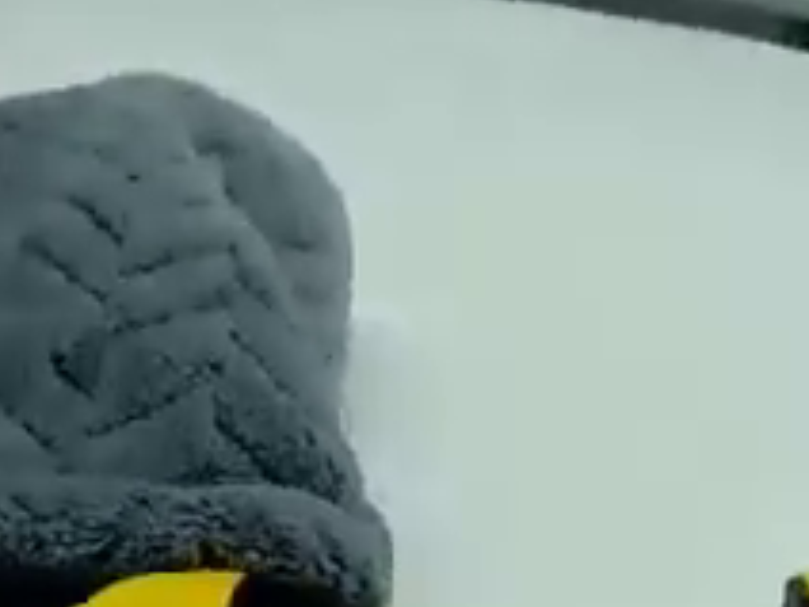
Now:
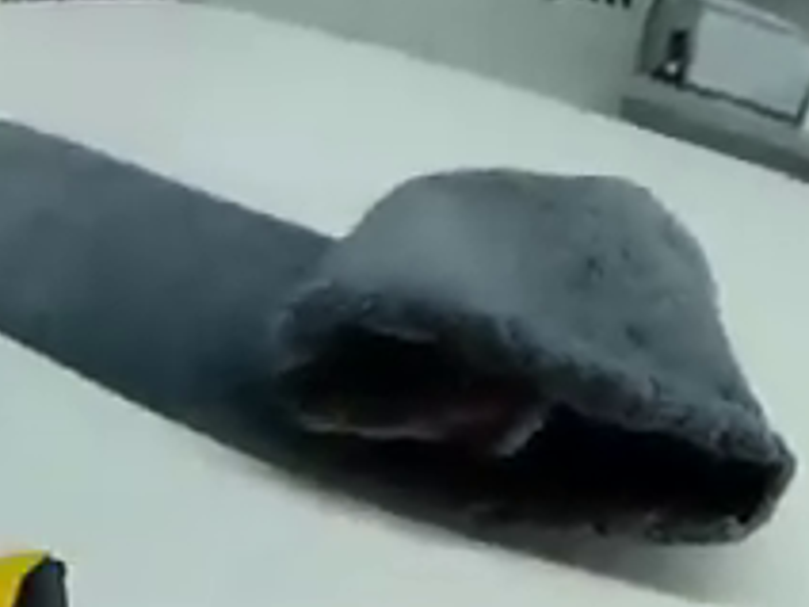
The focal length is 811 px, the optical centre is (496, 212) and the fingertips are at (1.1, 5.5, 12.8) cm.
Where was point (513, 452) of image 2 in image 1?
out of view
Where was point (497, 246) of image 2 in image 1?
out of view
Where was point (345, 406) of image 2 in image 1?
out of view
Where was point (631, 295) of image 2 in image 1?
[86, 287]
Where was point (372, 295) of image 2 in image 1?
out of view
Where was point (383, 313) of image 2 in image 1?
out of view
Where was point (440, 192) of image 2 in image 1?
out of view
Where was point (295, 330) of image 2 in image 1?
out of view
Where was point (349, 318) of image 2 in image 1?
out of view
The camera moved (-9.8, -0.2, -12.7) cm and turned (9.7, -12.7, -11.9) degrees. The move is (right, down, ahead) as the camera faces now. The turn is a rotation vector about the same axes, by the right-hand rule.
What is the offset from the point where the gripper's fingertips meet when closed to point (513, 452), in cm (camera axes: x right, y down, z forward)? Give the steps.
In image 1: out of view, so can't triangulate
Estimated depth ≈ 24.9 cm
Right of the camera ≈ 0.5 cm
Down from the camera ≈ 7.6 cm
From the fingertips = (right, down, depth) - fingertips = (0.5, 7.6, 24.9) - (1.1, 5.5, 12.8) = (-0.6, 2.1, 12.1) cm
Is that point where the fingertips would close? no
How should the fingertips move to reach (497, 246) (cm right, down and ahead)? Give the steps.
In image 1: out of view, so can't triangulate
Estimated depth ≈ 29.8 cm
Right of the camera = (x - centre x) × depth / focal length = (497 - 496) × 29.8 / 811 = 0.0 cm
Down from the camera = (y - centre y) × depth / focal length = (246 - 212) × 29.8 / 811 = 1.2 cm
From the fingertips = (right, down, depth) - fingertips = (0.0, 1.2, 29.8) - (1.1, 5.5, 12.8) = (-1.1, -4.3, 17.0) cm
Is that point where the fingertips would close? no
